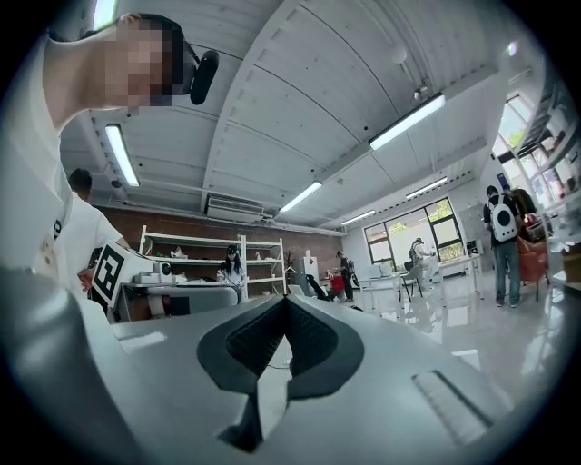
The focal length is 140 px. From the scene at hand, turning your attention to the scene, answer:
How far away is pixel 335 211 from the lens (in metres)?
4.400

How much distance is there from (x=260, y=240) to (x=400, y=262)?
5104mm

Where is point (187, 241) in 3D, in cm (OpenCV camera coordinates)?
(-203.9, 24.5, 238.6)

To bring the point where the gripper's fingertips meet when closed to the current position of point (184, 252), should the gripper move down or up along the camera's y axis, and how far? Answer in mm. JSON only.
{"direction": "down", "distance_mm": 465}

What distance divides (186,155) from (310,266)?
377.1 centimetres

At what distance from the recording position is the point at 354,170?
2499 mm

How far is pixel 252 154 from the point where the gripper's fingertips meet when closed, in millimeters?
2267

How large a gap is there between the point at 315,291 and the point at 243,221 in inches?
103.32

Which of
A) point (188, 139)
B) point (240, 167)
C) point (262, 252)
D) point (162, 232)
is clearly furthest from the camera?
point (262, 252)

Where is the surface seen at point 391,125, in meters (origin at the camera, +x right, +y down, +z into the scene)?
(1.226, -1.234, 1.176)

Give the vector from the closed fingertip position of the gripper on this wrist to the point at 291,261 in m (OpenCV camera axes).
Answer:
(0.093, 0.948, 4.092)

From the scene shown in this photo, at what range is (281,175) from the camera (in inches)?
99.16

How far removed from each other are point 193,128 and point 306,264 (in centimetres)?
375.4

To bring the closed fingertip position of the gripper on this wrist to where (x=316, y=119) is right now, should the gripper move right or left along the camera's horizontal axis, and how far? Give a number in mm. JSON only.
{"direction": "right", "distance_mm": 359}

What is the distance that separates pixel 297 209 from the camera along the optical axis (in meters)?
3.961

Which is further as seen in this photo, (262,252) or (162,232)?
(262,252)

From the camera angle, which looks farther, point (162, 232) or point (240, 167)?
point (162, 232)

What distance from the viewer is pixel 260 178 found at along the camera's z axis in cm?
251.5

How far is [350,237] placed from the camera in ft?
18.958

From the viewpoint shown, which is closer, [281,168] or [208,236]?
[281,168]

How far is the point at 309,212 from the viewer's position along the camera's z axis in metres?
4.340

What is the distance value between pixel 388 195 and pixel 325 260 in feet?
10.458

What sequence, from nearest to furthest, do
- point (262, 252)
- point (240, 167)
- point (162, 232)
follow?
point (240, 167)
point (162, 232)
point (262, 252)

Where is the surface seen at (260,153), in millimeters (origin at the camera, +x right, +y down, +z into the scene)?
(-432, -1169, 1933)

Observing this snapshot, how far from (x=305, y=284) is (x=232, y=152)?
3438mm

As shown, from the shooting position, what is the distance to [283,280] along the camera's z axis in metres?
3.123

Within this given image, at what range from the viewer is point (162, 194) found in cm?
235.5
